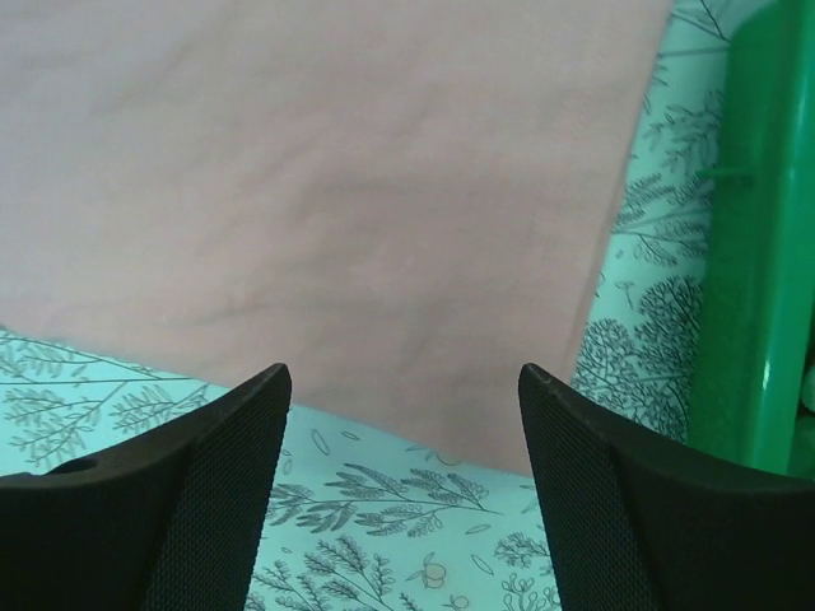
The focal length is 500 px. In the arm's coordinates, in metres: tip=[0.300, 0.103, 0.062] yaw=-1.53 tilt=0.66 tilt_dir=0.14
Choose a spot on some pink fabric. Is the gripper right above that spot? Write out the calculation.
Pink fabric: pixel (358, 191)
Going straight down, the gripper lands at: (415, 332)
Gap right in the image ≈ -0.021 m
Gap up in the image ≈ 0.054 m
Image right, in the arm's axes = (cos(yaw), sin(yaw)) = (cos(-1.53), sin(-1.53)) = (0.041, -0.999)
Image up, in the arm's axes = (-sin(yaw), cos(yaw)) = (0.999, 0.041)
Move = gap right * image right + gap up * image up = -0.021 * (0.041, -0.999) + 0.054 * (0.999, 0.041) = (0.053, 0.023) m
Target = tip + move = (0.300, 0.103) + (0.053, 0.023) = (0.353, 0.126) m
Distance to move = sqrt(0.053^2 + 0.023^2) = 0.058 m
Lined up (within 0.02 m)? 0.058 >= 0.02, so no
